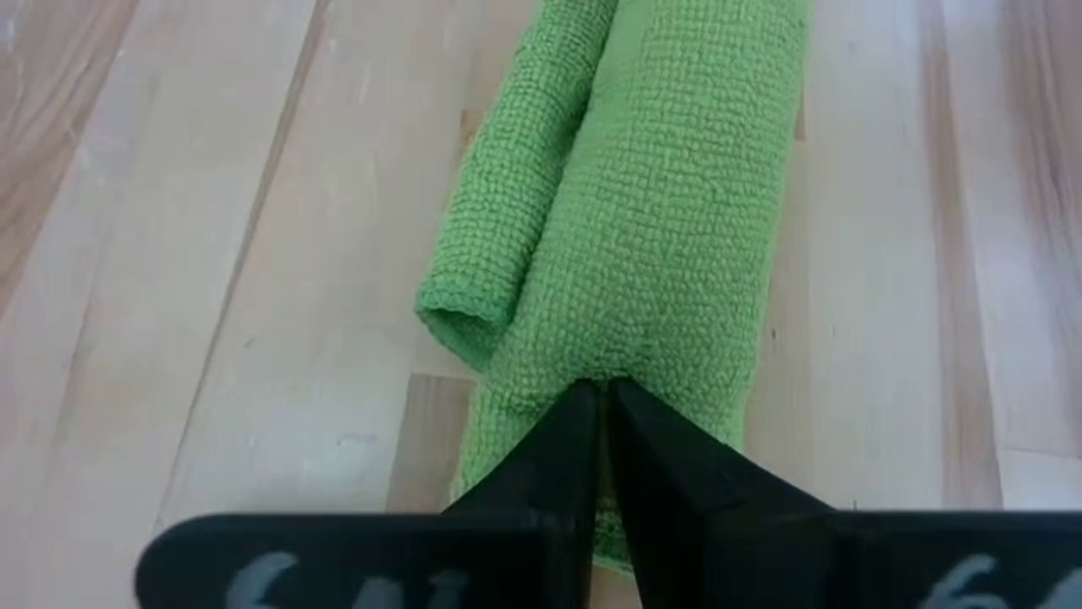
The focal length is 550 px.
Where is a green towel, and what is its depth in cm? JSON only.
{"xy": [599, 278], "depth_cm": 10.1}
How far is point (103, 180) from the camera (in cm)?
11.7
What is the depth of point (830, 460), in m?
0.109
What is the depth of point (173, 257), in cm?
11.4
